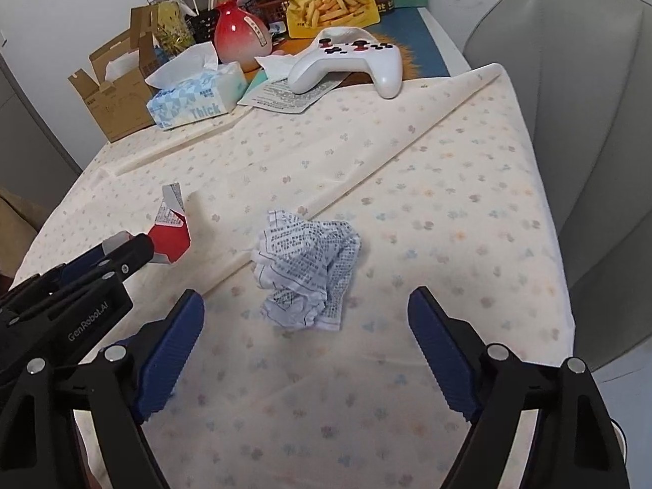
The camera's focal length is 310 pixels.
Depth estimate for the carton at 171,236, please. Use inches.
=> 8.8 inches
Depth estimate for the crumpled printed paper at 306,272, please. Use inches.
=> 6.6 inches
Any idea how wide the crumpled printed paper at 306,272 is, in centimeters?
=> 6.1 centimeters
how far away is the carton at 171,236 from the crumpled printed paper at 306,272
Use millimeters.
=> 119 millimeters
